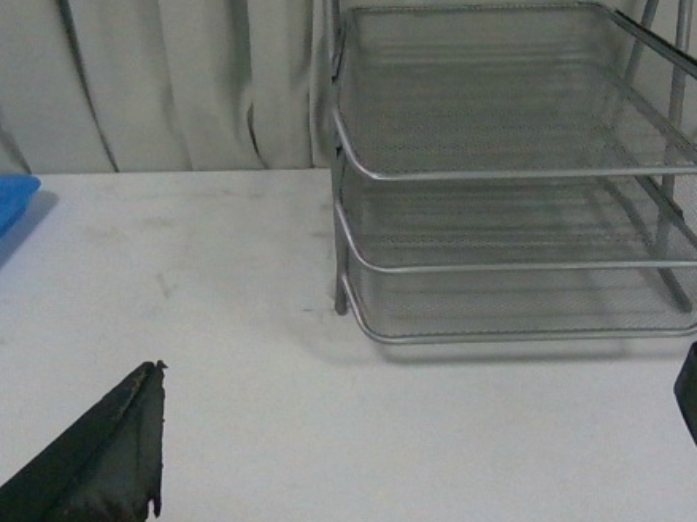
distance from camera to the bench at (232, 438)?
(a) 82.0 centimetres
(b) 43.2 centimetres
b
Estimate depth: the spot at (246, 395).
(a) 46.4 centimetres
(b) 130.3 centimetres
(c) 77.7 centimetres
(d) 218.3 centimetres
a
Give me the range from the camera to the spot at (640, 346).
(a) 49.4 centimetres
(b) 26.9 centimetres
a
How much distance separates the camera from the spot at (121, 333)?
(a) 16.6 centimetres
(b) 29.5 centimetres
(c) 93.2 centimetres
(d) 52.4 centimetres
d
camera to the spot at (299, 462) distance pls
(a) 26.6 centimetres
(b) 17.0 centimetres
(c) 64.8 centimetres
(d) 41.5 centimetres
d
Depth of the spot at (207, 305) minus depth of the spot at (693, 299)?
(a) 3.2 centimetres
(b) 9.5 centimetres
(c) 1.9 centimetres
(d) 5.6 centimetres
b
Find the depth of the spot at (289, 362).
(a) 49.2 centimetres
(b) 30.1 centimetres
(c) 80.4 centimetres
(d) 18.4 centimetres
a
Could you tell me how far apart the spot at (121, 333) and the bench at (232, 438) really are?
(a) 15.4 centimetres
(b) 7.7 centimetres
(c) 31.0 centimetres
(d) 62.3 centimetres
a
